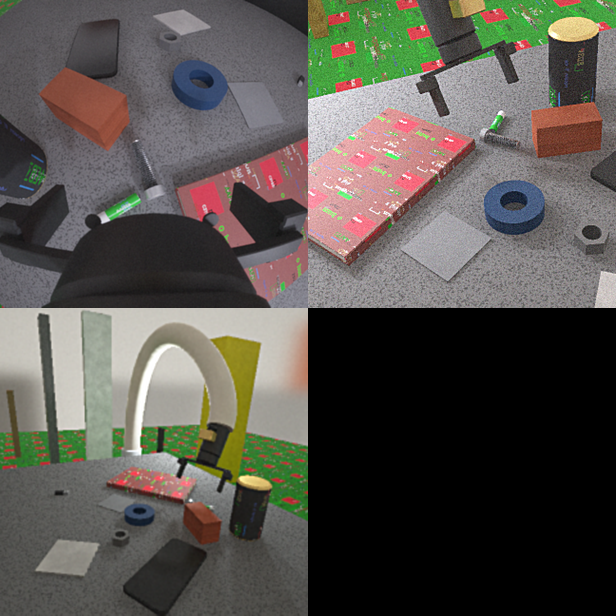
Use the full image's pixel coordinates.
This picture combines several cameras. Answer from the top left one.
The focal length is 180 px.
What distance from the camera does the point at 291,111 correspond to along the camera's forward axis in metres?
0.222

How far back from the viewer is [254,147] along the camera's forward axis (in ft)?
0.640

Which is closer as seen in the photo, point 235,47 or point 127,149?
point 127,149

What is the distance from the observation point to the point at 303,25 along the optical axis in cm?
34.1

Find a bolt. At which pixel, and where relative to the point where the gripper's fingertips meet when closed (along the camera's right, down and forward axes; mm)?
(146,171), offset (-4, -13, 55)

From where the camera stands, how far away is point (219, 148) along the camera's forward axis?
19.1cm

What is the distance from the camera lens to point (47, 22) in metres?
0.270

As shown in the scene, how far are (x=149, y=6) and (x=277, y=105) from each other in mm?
325

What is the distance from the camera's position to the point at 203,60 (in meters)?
0.238

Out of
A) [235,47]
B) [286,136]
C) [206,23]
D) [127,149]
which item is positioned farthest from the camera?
[206,23]

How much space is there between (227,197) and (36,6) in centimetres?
64.8

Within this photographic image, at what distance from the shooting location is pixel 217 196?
15.7 cm

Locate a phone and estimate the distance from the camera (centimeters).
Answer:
(95, 49), 22.3 centimeters

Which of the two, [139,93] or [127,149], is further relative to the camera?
[139,93]

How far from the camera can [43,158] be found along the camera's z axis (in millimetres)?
161

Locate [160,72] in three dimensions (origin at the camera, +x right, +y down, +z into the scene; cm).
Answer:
(0.9, -11.0, 22.3)

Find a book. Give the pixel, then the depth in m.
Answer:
[274, 183], 0.165 m

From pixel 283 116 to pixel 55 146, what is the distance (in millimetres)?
312

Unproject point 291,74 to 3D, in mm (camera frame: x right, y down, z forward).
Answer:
(272, -156, 257)

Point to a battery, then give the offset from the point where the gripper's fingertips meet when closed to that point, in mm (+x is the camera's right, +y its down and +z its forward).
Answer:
(119, 208), offset (-28, 20, 45)

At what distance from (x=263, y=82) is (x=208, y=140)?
161 mm

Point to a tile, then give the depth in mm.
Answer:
(255, 104), 215 mm

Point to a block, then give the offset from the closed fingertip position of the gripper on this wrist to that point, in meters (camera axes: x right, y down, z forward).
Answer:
(87, 106), offset (-0.054, -0.070, 0.034)
